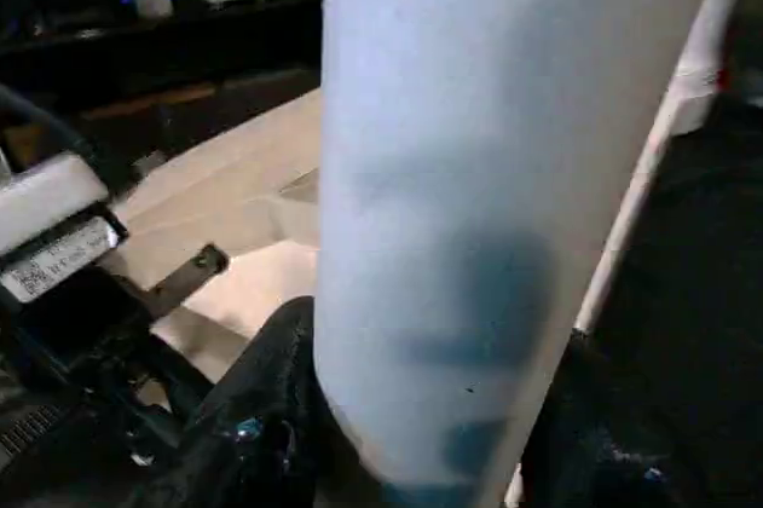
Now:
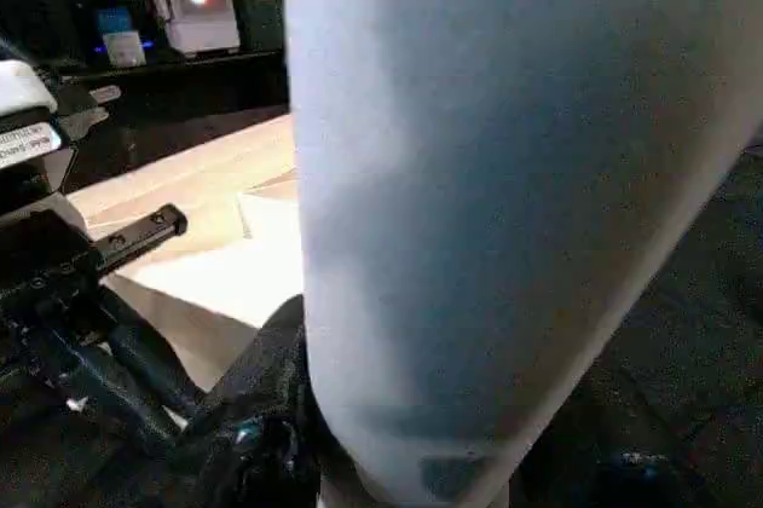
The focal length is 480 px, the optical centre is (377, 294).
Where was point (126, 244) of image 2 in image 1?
[169, 286]
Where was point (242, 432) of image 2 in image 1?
on the gripper
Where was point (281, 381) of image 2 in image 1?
on the gripper
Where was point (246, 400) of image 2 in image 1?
on the gripper
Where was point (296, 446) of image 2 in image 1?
on the gripper
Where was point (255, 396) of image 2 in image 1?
on the gripper
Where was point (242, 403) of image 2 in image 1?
on the gripper
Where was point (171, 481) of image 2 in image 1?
on the gripper
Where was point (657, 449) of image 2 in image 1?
on the gripper
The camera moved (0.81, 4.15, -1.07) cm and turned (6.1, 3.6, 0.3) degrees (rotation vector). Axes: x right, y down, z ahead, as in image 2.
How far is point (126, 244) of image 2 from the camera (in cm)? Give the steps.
Match in image 1: (169, 286)
Lens distortion: small
Corrected for the turn = (169, 286) rotated by (-6.1, -3.6, -0.3) degrees = (131, 339)
Parallax in y = 339 - 244 = 95 px
Pixels from centre = 339 - 294 = 45 px
Depth = (focal length * move down - pixels from centre * move ahead) / parallax = (480 * 4.15 - 45 * (-1.07)) / 95 = (1992 - (-48.15)) / 95 = 2040.15 / 95 = 21.5 cm
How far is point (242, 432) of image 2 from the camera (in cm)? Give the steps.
Match in image 1: it moves with the camera, so can't triangulate
Depth ≈ 6.5 cm
